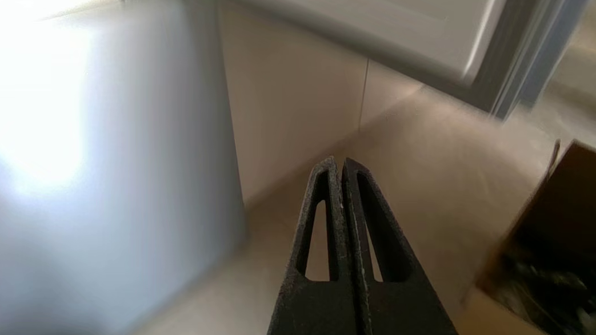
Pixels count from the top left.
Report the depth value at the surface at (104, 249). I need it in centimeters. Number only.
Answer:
75.0
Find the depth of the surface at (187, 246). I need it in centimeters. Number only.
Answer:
91.9
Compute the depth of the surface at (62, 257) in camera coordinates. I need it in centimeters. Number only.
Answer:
69.2
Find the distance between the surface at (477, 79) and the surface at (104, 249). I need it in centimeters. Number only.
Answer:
73.6
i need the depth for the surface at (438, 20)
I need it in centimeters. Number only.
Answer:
33.0
